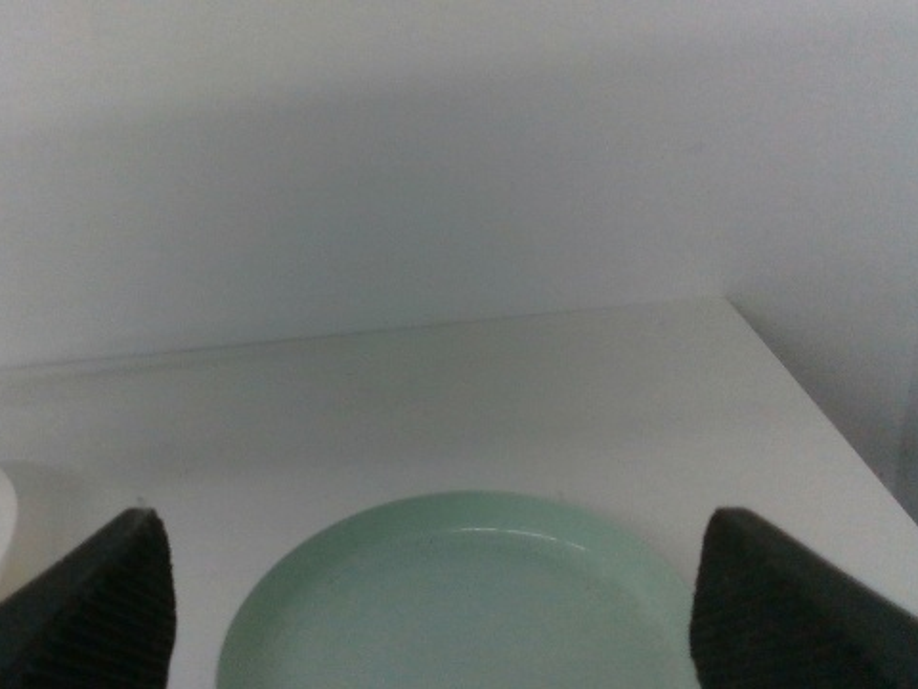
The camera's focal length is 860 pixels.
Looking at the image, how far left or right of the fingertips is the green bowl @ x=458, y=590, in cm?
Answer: 2.5 centimeters right
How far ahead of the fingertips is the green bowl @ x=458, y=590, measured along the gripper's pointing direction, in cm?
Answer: 22.1 centimeters
